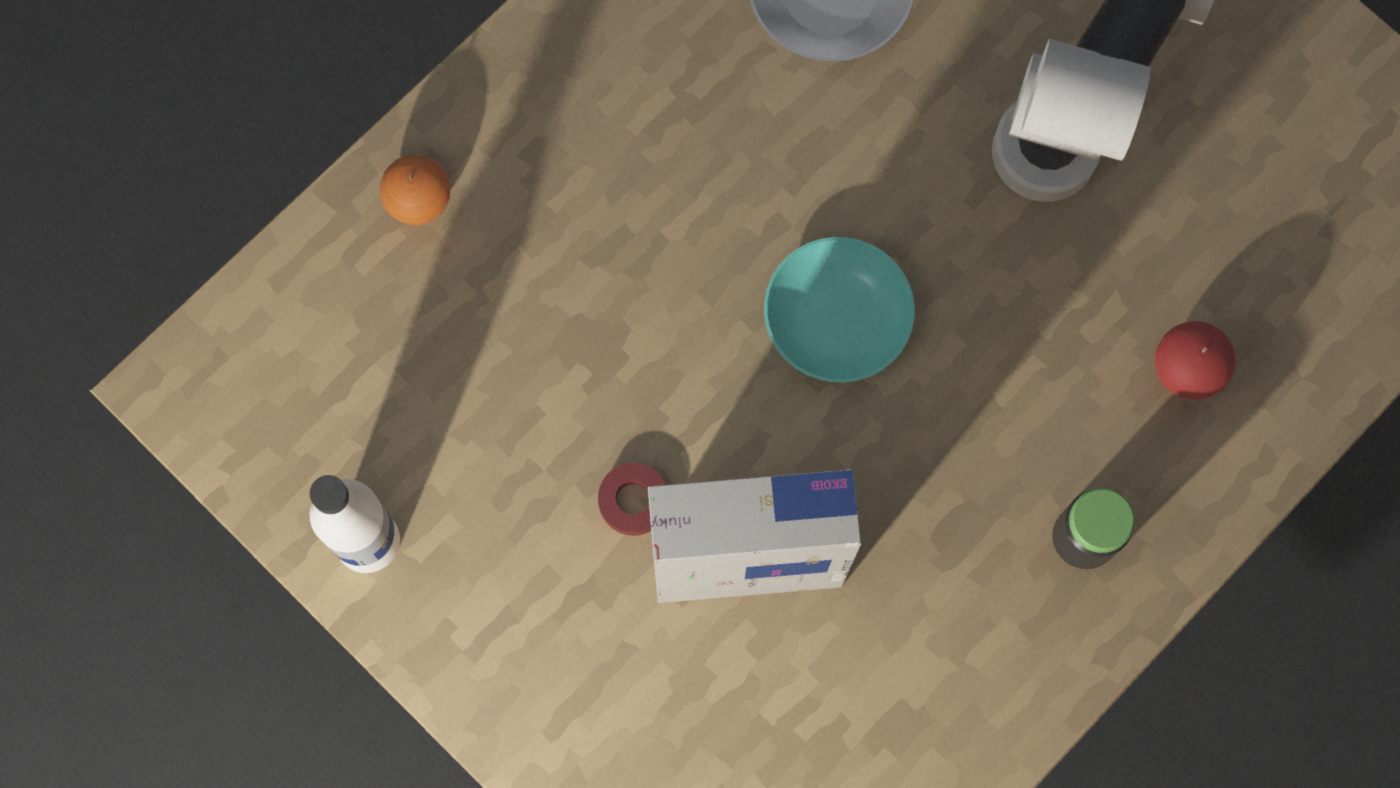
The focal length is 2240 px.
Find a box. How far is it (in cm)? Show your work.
Position in the image: (753, 535)
Opposite edges: (653, 544), (858, 527)
Apparent size = √((858 − 653)² + (544 − 527)²) = 206 px
Physical size ≈ 16.6 cm
Depth = focal length × physical size ÷ apparent size = 2240 × 16.6 ÷ 206 = 180.5 cm
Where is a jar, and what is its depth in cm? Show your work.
Position in the image: (1093, 528)
Opposite edges: (1069, 504), (1117, 552)
Apparent size = √((1117 − 1069)² + (552 − 504)²) = 68 px
Physical size ≈ 5.9 cm
Depth = focal length × physical size ÷ apparent size = 2240 × 5.9 ÷ 68 = 194.4 cm
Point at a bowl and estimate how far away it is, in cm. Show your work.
Position in the image: (839, 309)
Opposite edges: (764, 309), (913, 309)
Apparent size = 913 − 764 = 149 px
Physical size ≈ 13.8 cm
Depth = focal length × physical size ÷ apparent size = 2240 × 13.8 ÷ 149 = 207.5 cm
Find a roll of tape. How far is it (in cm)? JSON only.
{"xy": [612, 490], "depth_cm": 204.2}
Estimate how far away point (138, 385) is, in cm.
208.2
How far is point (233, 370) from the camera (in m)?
2.086
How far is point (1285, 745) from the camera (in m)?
2.677
